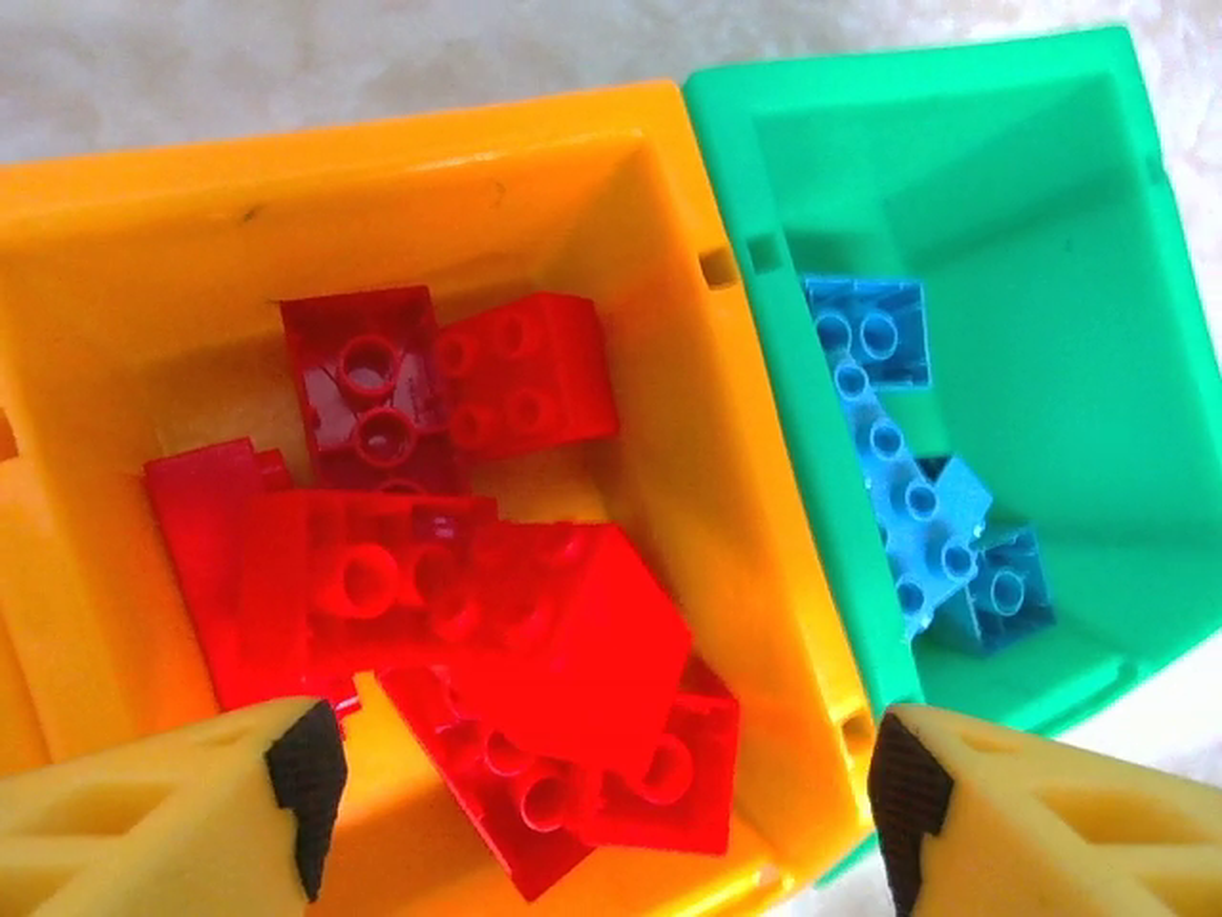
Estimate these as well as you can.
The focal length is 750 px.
Fingers open to 2 inches. Is the red lego at (524, 363) narrow enough for them? (Y/N) Y.
hey, in this photo is the blue lego at (1003, 606) on the left or right side of the red lego at (524, 363)? Right.
Up or down in the image: which way must the blue lego at (1003, 606) move to reach the red lego at (524, 363)? Up.
